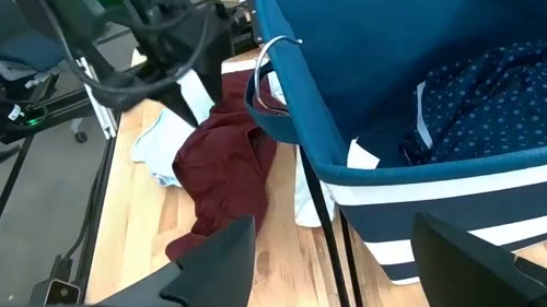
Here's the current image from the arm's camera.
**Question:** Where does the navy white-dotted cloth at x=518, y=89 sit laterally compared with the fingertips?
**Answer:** 20.5 centimetres right

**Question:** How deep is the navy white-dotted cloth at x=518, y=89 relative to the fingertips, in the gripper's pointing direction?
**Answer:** 26.9 centimetres

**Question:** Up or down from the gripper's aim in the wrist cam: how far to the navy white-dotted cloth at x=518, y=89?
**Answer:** 0.4 centimetres up

